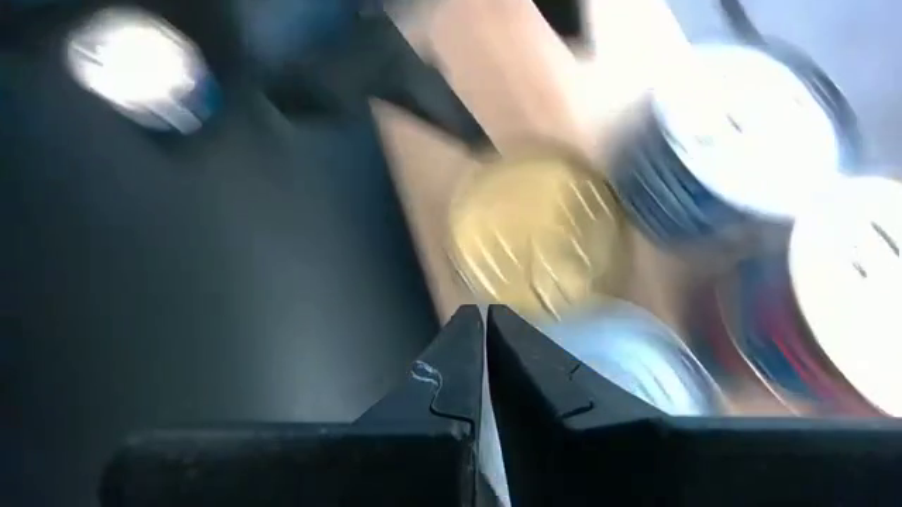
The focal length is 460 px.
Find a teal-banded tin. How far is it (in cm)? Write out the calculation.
Position in the image: (734, 147)
Endpoints: (665, 84), (777, 220)
Size in pixels = sqrt((777 - 665)^2 + (220 - 84)^2) = 176 px
Real size ≈ 7.8 cm
Distance from the camera = focal length * real size / size in pixels = 460 * 7.8 / 176 = 20.4 cm
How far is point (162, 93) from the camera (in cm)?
40.4
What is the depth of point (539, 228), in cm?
25.3
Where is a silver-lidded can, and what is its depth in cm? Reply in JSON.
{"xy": [136, 62], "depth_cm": 40.4}
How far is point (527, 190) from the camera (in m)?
0.259
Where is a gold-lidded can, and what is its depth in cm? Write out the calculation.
Position in the image: (537, 248)
Endpoints: (450, 255), (622, 216)
Size in pixels = sqrt((622 - 450)^2 + (255 - 216)^2) = 176 px
Real size ≈ 9.9 cm
Distance from the camera = focal length * real size / size in pixels = 460 * 9.9 / 176 = 25.9 cm
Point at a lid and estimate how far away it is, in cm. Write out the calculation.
Position in the image: (743, 119)
Endpoints: (690, 69), (809, 189)
Size in pixels = sqrt((809 - 690)^2 + (189 - 69)^2) = 169 px
Real size ≈ 7.4 cm
Distance from the camera = focal length * real size / size in pixels = 460 * 7.4 / 169 = 20.1 cm
